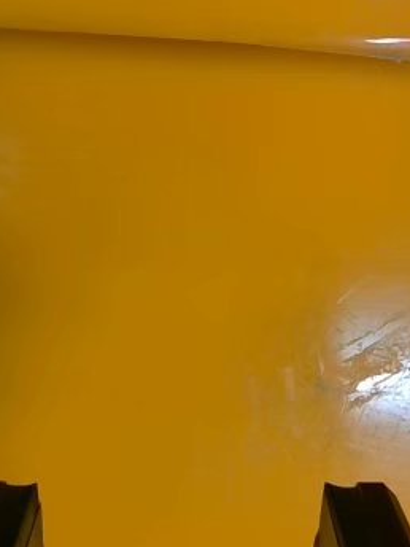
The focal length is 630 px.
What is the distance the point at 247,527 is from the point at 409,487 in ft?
0.219

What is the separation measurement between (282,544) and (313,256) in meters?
0.136

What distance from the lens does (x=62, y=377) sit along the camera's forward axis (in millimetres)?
227

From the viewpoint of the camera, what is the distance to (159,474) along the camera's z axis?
25.3 centimetres

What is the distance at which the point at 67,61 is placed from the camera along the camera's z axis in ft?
0.559

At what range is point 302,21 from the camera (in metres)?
0.107

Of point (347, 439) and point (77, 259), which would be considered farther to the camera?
point (347, 439)

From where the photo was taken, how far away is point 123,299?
0.211 metres

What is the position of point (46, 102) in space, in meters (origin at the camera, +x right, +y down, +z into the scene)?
(-0.046, -0.049, 0.176)

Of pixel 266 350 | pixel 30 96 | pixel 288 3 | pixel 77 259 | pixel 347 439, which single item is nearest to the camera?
pixel 288 3

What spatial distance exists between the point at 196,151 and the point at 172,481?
136 millimetres

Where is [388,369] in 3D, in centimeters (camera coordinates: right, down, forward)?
(6.5, 3.4, 23.1)

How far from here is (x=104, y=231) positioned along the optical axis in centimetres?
19.8

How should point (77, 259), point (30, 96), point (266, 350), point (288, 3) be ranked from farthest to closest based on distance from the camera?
point (266, 350)
point (77, 259)
point (30, 96)
point (288, 3)

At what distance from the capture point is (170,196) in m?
0.193

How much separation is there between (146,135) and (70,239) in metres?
0.042

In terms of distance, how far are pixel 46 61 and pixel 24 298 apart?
0.262ft

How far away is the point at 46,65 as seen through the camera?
0.171 meters

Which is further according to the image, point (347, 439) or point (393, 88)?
point (347, 439)

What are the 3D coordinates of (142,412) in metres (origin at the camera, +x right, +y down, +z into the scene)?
(-0.023, 0.050, 0.236)

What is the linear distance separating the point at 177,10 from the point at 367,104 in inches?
3.63

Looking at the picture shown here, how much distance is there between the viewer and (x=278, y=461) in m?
0.252

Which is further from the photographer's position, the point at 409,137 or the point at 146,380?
the point at 146,380
